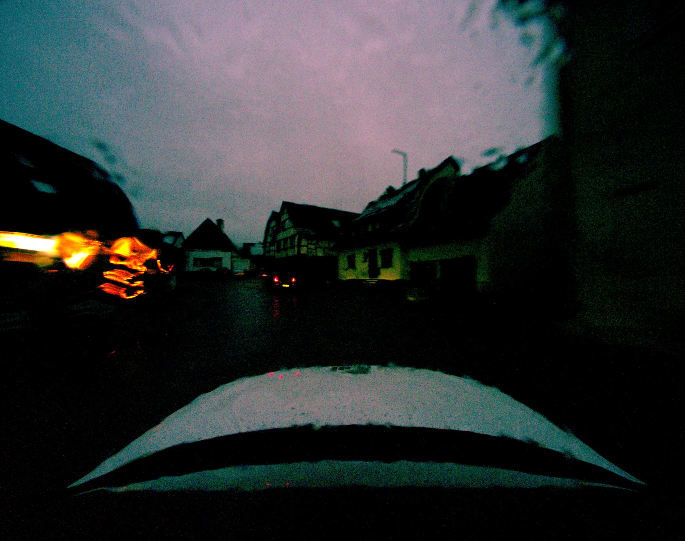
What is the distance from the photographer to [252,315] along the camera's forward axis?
30.3 feet

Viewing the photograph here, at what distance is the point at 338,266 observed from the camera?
26.4m

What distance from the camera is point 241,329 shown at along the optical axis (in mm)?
7049

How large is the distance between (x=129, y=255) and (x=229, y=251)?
32188 millimetres

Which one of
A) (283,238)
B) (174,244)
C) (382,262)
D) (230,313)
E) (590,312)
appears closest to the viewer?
(590,312)

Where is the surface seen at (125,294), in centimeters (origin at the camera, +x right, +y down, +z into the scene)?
(-896, 103, 1033)

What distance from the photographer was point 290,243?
27669 mm

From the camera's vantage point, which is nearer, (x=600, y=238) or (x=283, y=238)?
(x=600, y=238)

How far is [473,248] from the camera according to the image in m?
12.0

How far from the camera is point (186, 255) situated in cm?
1480

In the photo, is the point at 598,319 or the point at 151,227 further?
the point at 151,227

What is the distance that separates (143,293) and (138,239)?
5.39 meters

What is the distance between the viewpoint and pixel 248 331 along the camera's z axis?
6870 mm

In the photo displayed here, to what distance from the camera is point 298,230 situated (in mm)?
26033

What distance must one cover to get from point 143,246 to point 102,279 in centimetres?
662

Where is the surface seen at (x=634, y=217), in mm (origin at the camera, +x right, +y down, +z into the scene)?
(3826, -672, 3415)

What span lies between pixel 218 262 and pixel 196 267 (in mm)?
3479

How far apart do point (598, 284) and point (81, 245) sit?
16138mm

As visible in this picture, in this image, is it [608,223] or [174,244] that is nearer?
[608,223]

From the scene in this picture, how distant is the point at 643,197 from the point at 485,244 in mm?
8469

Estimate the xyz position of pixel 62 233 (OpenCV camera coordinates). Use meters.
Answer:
(-7.00, -0.86, 6.30)

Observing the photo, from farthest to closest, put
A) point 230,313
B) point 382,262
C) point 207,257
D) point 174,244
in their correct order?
1. point 207,257
2. point 382,262
3. point 174,244
4. point 230,313

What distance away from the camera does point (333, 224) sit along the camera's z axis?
29385 mm
